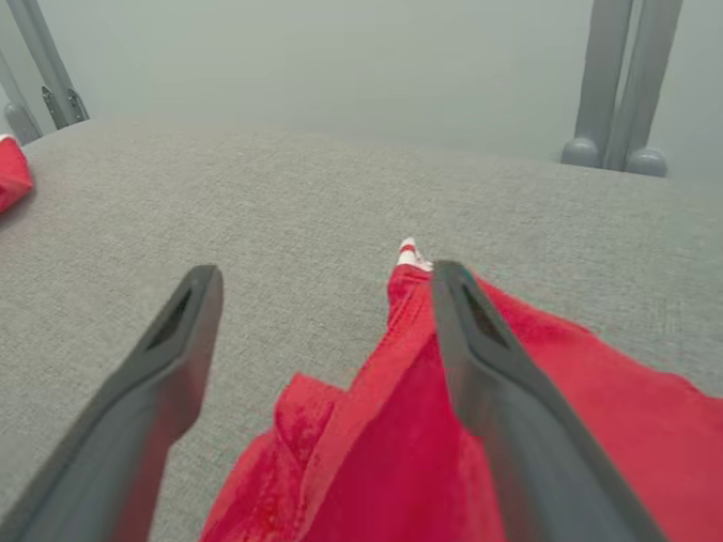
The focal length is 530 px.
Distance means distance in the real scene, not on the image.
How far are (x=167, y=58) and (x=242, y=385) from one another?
826 millimetres

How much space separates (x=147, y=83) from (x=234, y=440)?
0.921 meters

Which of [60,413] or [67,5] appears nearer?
[60,413]

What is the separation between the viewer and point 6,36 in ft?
3.124

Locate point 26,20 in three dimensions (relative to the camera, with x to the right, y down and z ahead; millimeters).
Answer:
(-670, -501, 962)

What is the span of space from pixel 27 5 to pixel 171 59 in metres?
0.373

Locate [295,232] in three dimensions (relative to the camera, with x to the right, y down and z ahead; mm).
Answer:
(-40, -23, 319)

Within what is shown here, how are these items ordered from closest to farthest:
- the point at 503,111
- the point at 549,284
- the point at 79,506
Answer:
1. the point at 79,506
2. the point at 549,284
3. the point at 503,111

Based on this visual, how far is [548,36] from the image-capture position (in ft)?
1.937

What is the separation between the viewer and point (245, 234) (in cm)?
32.2

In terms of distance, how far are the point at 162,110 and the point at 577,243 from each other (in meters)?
0.903

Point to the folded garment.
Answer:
(691, 497)

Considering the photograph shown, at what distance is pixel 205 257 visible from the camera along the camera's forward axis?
1.010ft

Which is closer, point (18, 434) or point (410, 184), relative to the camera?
point (18, 434)

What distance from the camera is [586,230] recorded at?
0.985ft

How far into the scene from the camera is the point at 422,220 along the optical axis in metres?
0.318

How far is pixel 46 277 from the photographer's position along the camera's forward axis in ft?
1.028

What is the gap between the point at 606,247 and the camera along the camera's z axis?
28.6cm
